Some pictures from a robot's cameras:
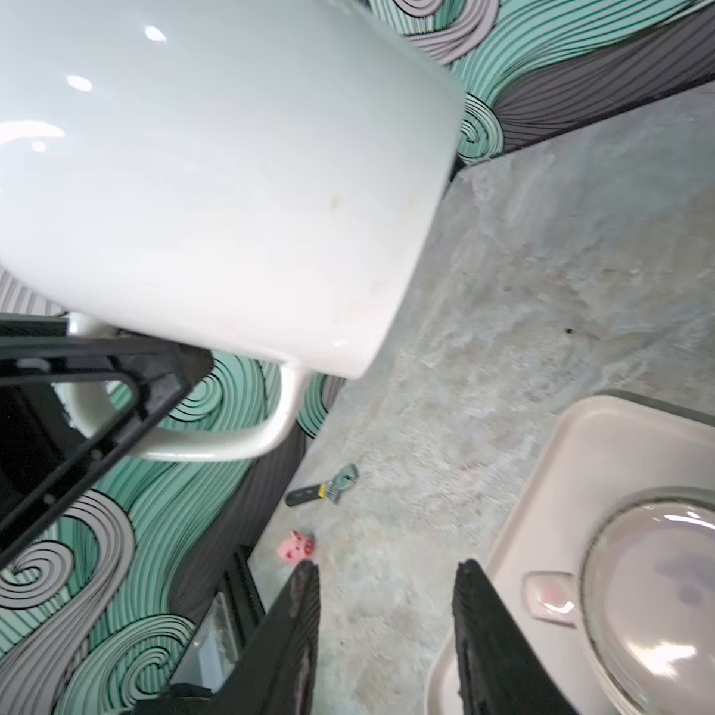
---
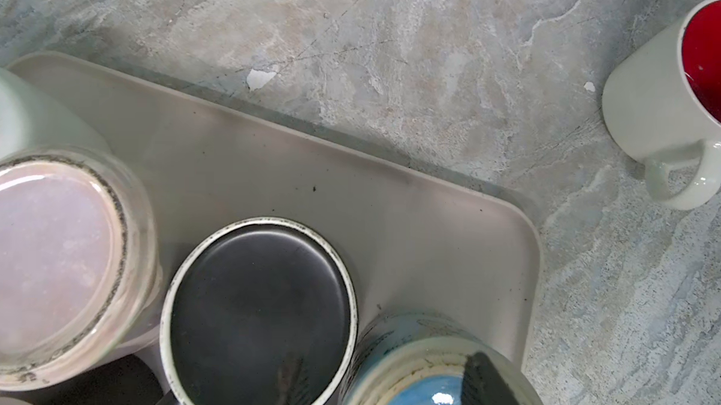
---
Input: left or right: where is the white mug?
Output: right
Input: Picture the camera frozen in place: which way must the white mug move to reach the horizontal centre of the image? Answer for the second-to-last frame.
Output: right
